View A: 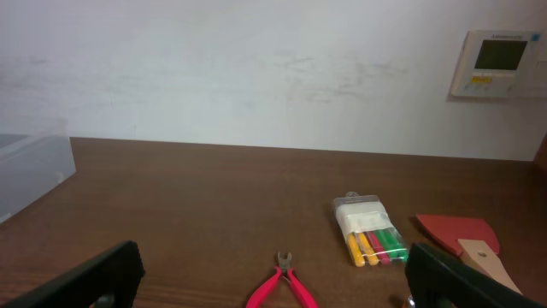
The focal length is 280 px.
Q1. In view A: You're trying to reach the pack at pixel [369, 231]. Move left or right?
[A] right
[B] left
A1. A

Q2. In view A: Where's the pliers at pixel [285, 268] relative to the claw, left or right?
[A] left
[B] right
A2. B

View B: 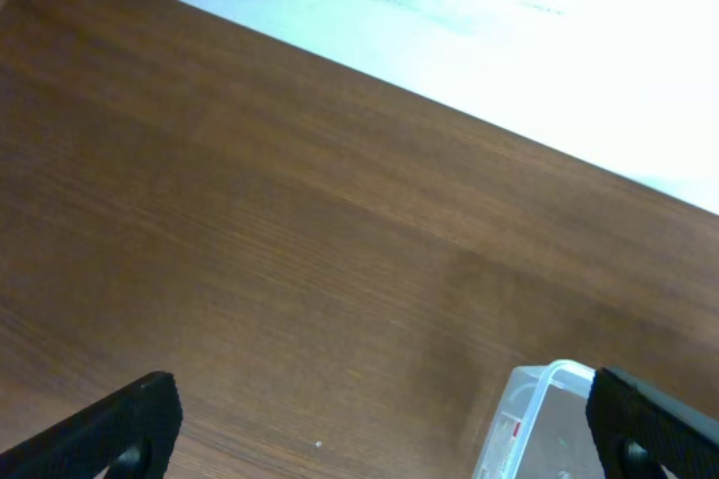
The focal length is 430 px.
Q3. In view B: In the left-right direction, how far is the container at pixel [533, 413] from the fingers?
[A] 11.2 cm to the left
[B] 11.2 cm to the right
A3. B

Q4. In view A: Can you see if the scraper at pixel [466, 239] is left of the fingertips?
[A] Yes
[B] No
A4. B

